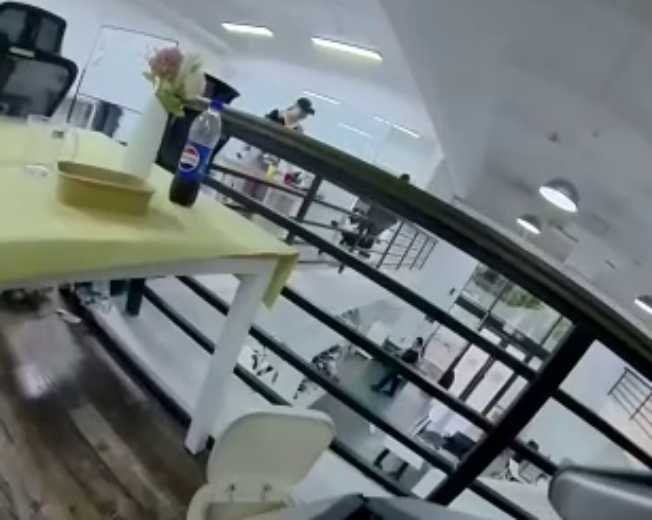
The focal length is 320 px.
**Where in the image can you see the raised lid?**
264,444

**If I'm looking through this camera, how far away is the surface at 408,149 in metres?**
about 5.2 metres

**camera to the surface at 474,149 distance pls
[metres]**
about 4.9 metres

